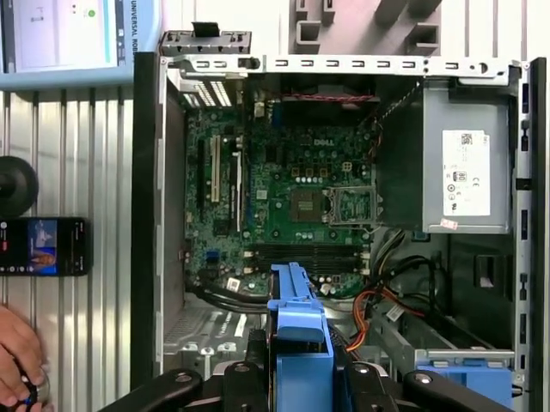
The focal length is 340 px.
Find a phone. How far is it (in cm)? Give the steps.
Position in the image: (43, 247)
Endpoints: (45, 218), (45, 275)
Apparent span = 275 - 218 = 57 px
Real span ~ 7.8 cm
Distance from the camera = focal length * real span / apparent span = 340 * 7.8 / 57 = 46.5 cm
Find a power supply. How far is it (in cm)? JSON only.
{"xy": [467, 172], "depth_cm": 30.6}
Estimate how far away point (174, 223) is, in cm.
40.8
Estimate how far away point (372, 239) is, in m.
0.456
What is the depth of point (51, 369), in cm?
46.5
